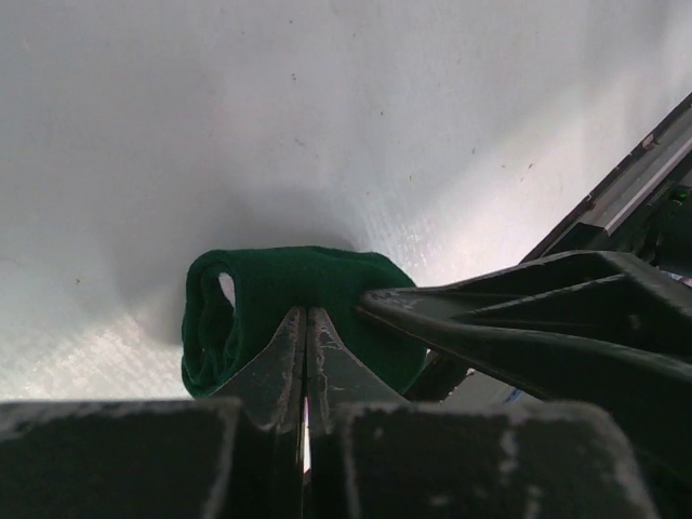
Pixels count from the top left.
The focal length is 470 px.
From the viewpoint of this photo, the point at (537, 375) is 12cm away.
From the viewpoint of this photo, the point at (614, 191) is 34cm away.
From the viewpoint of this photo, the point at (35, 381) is 13cm away.
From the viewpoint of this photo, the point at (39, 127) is 11cm away.
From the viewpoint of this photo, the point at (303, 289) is 15cm away.
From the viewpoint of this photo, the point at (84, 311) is 14cm away.
